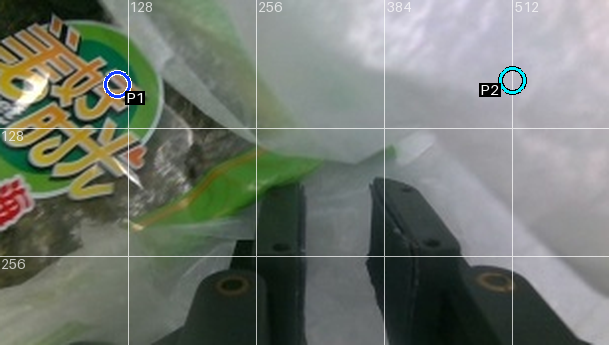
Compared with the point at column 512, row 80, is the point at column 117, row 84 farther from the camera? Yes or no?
No
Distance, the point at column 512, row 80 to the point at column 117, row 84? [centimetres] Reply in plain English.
A straight line from the point at column 512, row 80 to the point at column 117, row 84 would be 12.1 centimeters long.
